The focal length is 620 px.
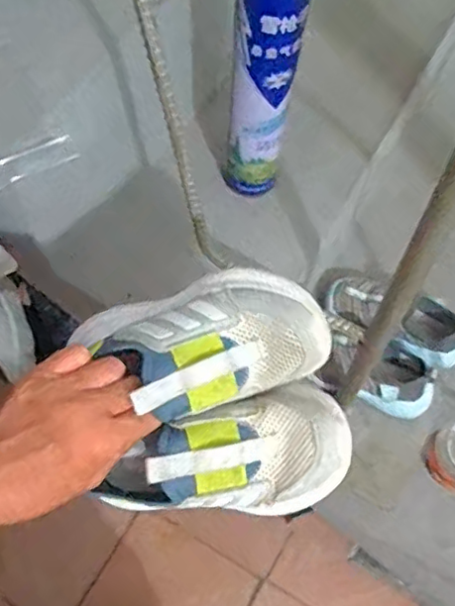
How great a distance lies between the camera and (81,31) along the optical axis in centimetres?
60.9

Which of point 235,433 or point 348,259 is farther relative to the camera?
point 348,259

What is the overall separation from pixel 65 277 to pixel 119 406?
363mm

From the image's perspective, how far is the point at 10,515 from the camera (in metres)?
0.391

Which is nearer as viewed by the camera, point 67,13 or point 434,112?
point 67,13

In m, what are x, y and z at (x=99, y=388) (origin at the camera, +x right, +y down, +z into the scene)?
(-0.084, 0.056, 0.407)

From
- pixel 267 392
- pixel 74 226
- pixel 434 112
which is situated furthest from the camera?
pixel 434 112

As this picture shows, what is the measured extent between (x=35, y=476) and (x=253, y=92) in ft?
1.342

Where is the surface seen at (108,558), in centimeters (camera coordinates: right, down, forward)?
(-23.8, 51.5, 123.5)

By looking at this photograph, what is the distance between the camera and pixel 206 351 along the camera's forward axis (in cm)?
42.8

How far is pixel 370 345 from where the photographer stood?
0.639 m

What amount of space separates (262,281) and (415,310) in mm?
466

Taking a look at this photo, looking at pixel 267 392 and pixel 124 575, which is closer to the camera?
pixel 267 392

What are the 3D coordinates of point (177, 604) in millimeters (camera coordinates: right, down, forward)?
(-98, 599, 1213)

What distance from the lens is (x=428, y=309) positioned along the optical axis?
843 millimetres

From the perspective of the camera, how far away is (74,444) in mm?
381

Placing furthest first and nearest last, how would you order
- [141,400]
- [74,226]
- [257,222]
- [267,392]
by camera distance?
[257,222] > [74,226] > [267,392] > [141,400]

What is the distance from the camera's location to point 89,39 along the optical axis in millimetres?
612

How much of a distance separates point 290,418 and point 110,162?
0.392m

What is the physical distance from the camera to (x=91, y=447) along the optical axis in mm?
382

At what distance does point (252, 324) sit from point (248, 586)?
3.176ft

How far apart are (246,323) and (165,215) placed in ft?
1.157

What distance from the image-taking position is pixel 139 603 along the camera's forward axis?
3.981 feet
